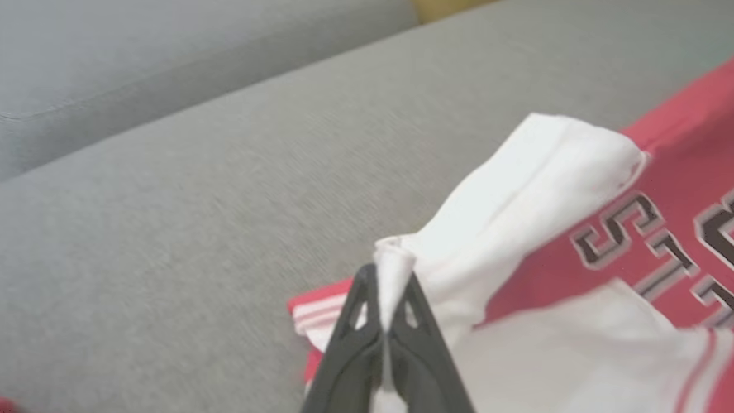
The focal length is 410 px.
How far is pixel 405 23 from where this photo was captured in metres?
0.60

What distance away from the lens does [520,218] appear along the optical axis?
130 mm

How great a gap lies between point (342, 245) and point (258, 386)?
8.0cm

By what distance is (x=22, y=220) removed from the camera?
0.25 m

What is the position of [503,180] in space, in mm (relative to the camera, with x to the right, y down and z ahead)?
(47, -9, 139)

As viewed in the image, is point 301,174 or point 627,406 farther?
point 301,174

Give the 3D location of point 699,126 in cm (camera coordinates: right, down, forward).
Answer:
(17.7, -4.3, 20.7)

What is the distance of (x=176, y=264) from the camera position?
211mm

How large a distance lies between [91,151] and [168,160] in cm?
6.8

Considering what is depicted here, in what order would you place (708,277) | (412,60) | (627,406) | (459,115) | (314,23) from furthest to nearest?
(314,23) > (412,60) > (459,115) > (708,277) > (627,406)

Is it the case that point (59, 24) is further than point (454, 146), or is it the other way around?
point (59, 24)

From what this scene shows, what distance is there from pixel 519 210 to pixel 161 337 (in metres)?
0.16

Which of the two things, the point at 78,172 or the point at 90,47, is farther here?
the point at 90,47

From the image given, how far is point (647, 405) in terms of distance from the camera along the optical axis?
14.9cm

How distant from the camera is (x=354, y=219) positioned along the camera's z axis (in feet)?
0.74

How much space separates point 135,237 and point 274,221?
77 mm

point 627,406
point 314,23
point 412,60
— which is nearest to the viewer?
point 627,406

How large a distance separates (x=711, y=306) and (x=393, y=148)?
0.636 feet

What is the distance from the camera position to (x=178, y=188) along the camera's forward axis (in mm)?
254

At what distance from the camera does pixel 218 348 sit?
178mm

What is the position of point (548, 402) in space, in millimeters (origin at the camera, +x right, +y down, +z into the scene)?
(72, 78, 151)

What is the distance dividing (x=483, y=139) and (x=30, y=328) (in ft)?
0.90

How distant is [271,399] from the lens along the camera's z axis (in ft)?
0.54
